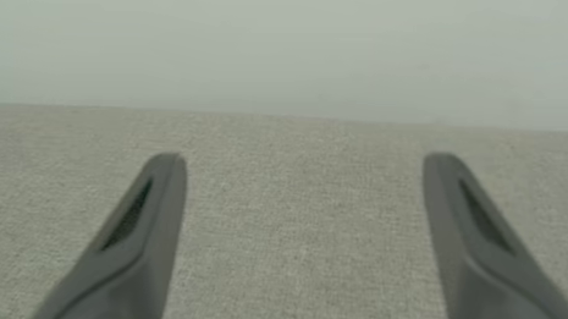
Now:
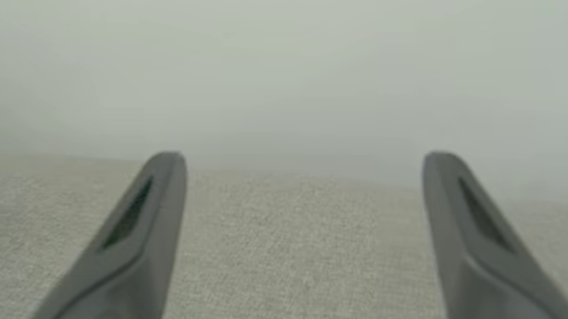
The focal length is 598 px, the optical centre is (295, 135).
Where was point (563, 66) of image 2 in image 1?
[455, 2]
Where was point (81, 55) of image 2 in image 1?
[8, 5]
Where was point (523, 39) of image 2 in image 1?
out of view
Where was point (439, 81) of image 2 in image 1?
[348, 19]
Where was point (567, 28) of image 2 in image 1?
out of view
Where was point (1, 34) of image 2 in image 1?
out of view
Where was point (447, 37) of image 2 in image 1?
out of view
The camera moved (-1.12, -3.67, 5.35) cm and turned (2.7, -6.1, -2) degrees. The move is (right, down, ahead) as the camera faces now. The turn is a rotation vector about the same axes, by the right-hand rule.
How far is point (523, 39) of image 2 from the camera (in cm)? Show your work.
In image 1: out of view, so can't triangulate
Depth ~ 51.9 cm
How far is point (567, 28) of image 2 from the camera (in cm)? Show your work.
In image 1: out of view, so can't triangulate
Depth ~ 50.4 cm
